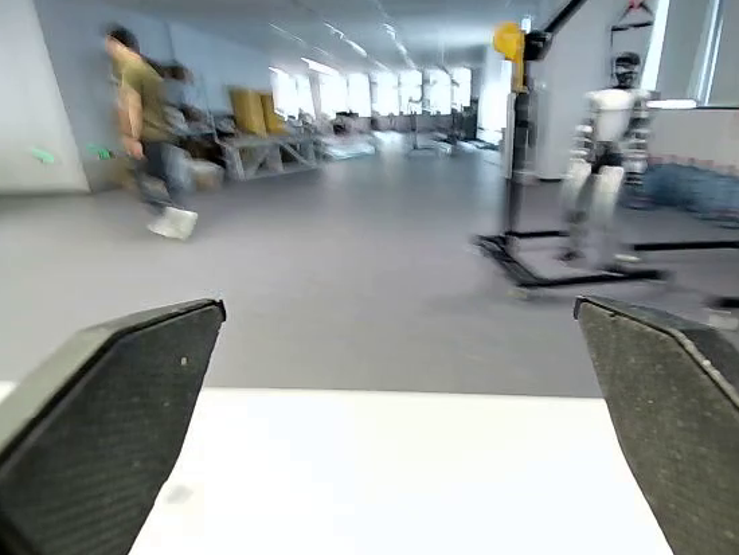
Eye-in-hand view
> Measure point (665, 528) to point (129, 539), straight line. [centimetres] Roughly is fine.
~9 cm
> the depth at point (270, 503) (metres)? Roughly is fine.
~0.33 m
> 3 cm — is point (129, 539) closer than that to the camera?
no
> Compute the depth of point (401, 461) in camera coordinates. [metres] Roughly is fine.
~0.35 m
